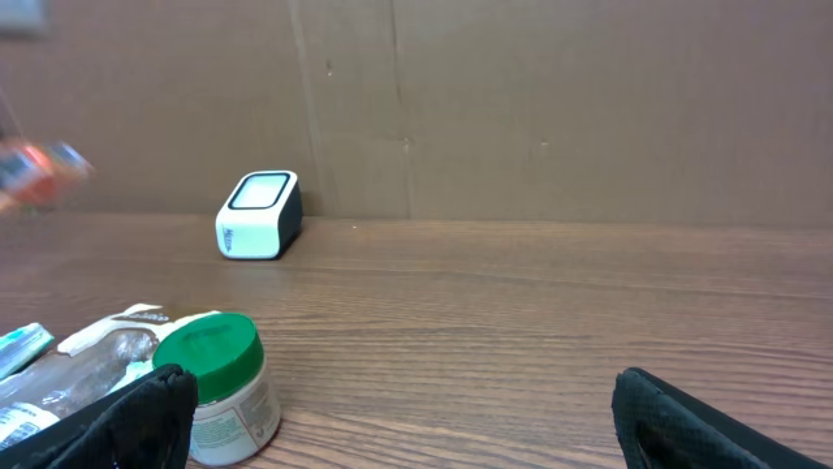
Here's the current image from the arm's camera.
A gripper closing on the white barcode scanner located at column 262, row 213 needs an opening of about 4 inches.
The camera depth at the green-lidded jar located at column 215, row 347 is 11 inches.
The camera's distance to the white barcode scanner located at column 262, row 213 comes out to 22 inches.
